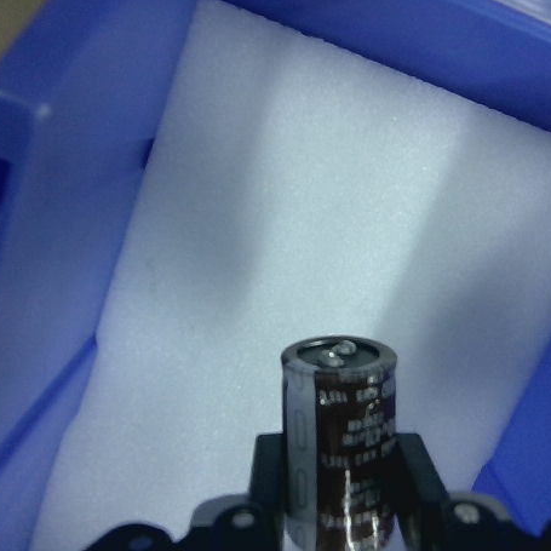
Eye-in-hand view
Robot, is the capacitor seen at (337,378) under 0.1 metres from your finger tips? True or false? true
